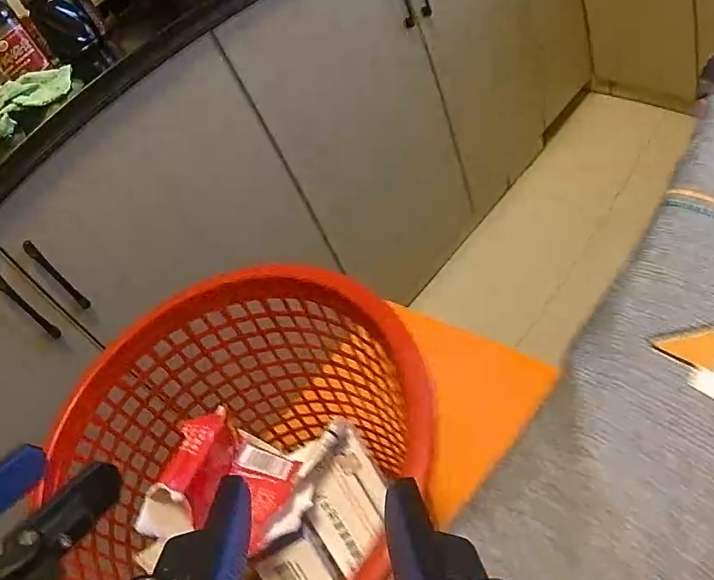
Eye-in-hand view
Give me the depth of the point at (139, 448). Measure in inches.
Around 11.0 in
Give me the depth of the point at (218, 140). Measure in inches.
Around 27.6 in
Give me the depth of the point at (394, 216). Measure in inches.
Around 40.5 in
Give me the depth of the point at (2, 288). Measure in inches.
Around 20.9 in
Give me the depth of the point at (586, 501). Measure in inches.
Around 5.7 in
Give me the depth of the point at (403, 245). Measure in inches.
Around 42.5 in
